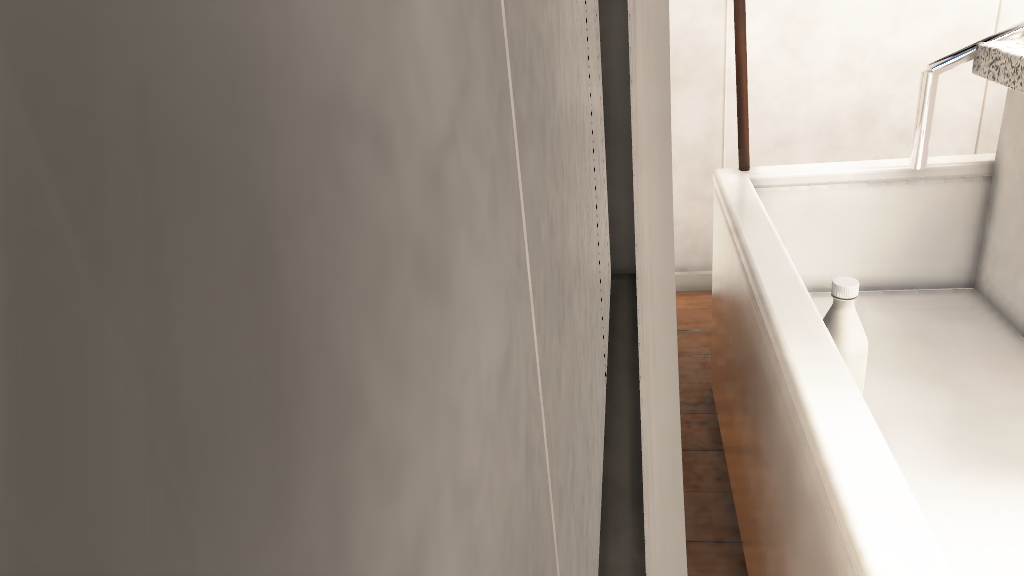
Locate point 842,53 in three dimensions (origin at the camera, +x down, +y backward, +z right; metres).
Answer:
(-0.559, -1.738, 0.788)

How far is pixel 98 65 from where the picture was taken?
9.6cm

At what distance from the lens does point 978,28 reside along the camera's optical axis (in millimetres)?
1676

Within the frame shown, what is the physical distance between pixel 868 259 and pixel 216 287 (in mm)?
1442

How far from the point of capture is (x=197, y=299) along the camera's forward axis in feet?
0.381

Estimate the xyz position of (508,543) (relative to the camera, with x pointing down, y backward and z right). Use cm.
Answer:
(13.2, -37.6, -0.2)

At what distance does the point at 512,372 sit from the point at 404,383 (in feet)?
0.624

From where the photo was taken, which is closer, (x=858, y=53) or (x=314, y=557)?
(x=314, y=557)

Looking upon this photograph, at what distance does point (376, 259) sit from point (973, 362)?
1216 millimetres

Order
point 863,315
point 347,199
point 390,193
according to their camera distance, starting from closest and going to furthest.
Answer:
1. point 347,199
2. point 390,193
3. point 863,315

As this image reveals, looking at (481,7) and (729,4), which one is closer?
(481,7)

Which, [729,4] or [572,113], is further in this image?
[729,4]

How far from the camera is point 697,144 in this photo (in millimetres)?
1877

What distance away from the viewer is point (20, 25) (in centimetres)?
8.4

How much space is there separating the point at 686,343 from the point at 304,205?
5.546 feet

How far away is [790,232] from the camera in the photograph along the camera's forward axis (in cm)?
136.9

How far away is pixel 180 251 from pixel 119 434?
2.9cm

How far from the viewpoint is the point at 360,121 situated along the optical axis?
0.189m

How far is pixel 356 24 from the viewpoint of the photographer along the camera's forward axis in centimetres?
18.8

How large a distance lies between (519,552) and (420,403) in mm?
211

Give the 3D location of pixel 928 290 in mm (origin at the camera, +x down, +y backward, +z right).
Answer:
(5, -1369, 782)

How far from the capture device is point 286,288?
0.146 metres

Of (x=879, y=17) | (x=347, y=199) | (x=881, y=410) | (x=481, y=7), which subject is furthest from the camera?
(x=879, y=17)
